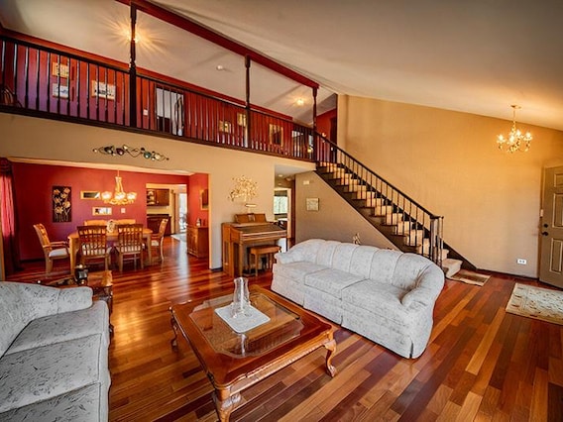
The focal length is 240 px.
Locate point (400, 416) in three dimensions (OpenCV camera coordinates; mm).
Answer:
(828, 1433, 1663)

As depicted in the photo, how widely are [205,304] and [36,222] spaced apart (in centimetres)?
626

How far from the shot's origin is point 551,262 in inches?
170

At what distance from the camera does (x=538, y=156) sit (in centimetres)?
456

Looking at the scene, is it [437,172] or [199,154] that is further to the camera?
[437,172]

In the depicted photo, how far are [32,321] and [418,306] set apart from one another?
3.45 m

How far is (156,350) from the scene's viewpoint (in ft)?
7.71

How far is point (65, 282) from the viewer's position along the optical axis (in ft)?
9.36

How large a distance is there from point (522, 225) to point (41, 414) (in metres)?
6.95

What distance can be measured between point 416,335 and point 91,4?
262 inches

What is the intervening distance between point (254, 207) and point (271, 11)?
372 centimetres

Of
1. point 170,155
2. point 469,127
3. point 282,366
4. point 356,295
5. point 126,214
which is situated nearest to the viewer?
point 282,366

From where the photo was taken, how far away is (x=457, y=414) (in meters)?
1.69

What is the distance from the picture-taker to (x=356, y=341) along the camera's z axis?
2.56 m

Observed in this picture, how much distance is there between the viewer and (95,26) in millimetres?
4520

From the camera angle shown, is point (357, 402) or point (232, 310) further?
point (232, 310)

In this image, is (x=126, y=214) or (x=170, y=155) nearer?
(x=170, y=155)

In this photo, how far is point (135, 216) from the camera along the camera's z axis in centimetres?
703

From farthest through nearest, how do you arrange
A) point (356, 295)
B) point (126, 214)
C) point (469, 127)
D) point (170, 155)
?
1. point (126, 214)
2. point (469, 127)
3. point (170, 155)
4. point (356, 295)

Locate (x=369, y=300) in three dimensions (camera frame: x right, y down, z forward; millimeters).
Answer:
(932, 960, 2545)

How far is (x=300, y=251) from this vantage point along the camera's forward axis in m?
3.94

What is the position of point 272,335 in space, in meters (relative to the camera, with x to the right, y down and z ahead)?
(-0.08, 1.00, 1.90)

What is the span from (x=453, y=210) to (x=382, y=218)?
1.65m
